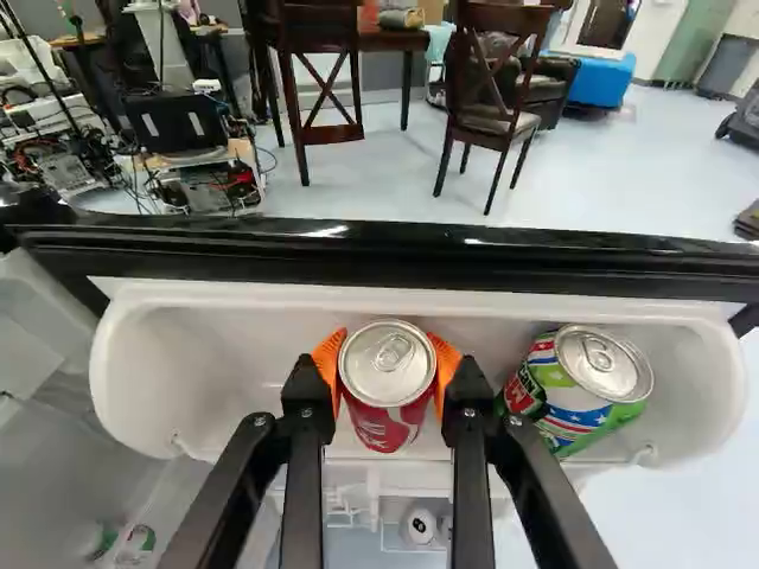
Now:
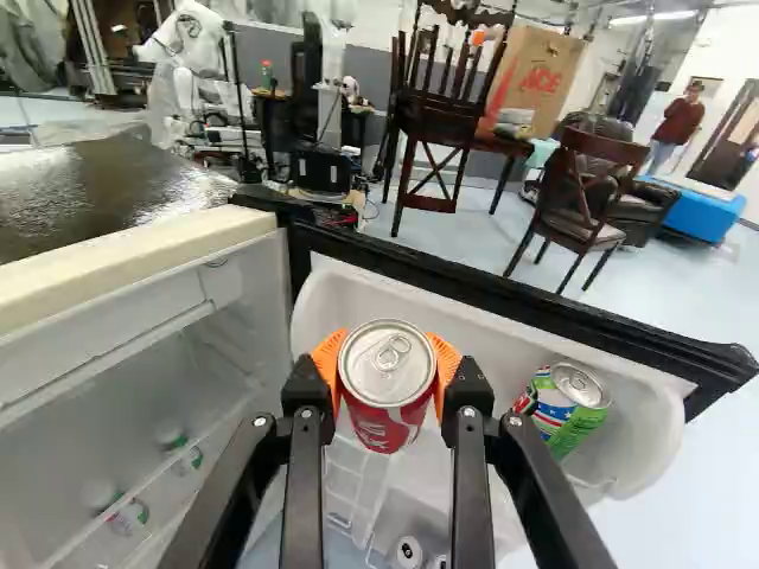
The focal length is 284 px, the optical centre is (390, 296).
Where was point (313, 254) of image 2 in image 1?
[100, 281]
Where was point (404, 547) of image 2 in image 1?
[416, 521]
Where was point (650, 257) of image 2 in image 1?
[563, 137]
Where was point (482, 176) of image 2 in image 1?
[381, 87]
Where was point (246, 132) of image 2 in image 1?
[63, 100]
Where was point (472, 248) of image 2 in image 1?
[394, 174]
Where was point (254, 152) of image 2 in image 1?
[87, 124]
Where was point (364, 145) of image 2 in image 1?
[231, 78]
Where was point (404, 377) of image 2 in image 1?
moved
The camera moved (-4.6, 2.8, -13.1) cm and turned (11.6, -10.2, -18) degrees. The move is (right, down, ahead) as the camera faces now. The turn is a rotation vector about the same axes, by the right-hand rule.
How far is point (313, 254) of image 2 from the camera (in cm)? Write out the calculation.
Match in image 1: (100, 281)
Lens distortion: small
Without the rotation = (100, 281) rotated by (-11.6, 10.2, 18) degrees = (199, 268)
Disparity in x = 199 - 313 = -114 px
Pixels from centre = 199 - 390 = -191 px
Depth = (focal length * move right - pixels from centre * move ahead) / disparity = (284 * (-4.6) - (-191) * (-13.1)) / (-114) = (-1306.4 - 2502.1) / (-114) = -3808.5 / (-114) = 33.4 cm
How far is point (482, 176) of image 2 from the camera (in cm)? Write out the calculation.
Match in image 1: (381, 87)
Lens distortion: small
Without the rotation = (381, 87) rotated by (-11.6, 10.2, 18) degrees = (481, 174)
Disparity in y = 174 - 176 = -2 px, too small to triangulate
Estimated depth: about 366.4 cm
